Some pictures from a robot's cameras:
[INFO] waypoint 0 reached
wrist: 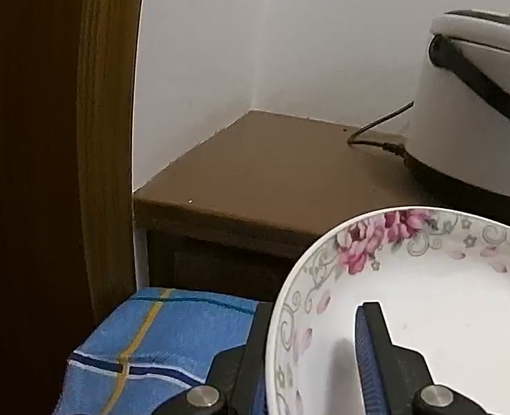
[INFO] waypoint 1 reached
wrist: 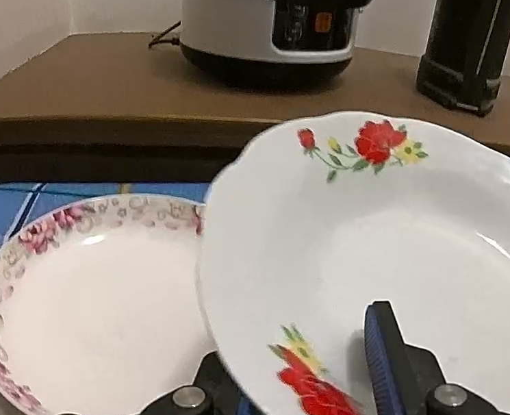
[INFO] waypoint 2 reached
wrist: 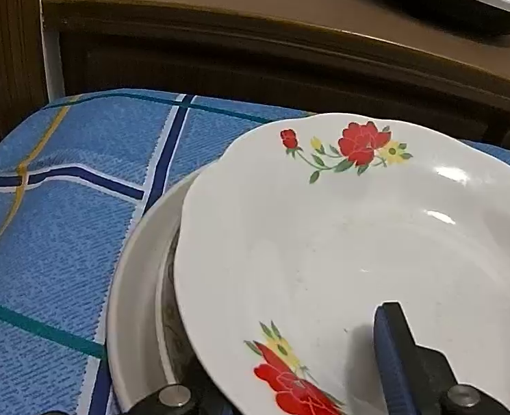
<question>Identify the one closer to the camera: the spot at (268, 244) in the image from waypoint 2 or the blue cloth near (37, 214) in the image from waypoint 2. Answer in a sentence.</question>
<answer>It looks like the spot at (268, 244) in the image from waypoint 2 is nearer.</answer>
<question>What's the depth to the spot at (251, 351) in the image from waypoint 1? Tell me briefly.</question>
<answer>It's 9 cm away.</answer>
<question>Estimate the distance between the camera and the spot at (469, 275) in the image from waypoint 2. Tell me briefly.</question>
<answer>Depth: 15 cm.</answer>
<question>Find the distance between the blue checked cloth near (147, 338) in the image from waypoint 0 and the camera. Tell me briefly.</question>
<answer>Maybe 26 cm.</answer>
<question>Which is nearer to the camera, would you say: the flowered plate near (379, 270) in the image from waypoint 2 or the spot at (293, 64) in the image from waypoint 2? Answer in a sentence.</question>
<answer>The flowered plate near (379, 270) in the image from waypoint 2 sits closer.</answer>
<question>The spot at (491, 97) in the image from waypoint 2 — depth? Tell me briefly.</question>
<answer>28 cm, roughly.</answer>
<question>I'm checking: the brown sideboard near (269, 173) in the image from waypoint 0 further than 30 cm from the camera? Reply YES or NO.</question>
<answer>YES</answer>
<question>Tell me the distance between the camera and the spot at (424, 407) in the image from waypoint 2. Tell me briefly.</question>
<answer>Its depth is about 7 cm.</answer>
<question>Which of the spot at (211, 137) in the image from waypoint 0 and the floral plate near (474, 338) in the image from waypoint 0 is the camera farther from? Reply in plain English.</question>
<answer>Looks like the spot at (211, 137) in the image from waypoint 0.</answer>
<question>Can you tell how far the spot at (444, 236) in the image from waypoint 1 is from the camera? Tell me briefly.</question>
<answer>It's about 16 cm away.</answer>
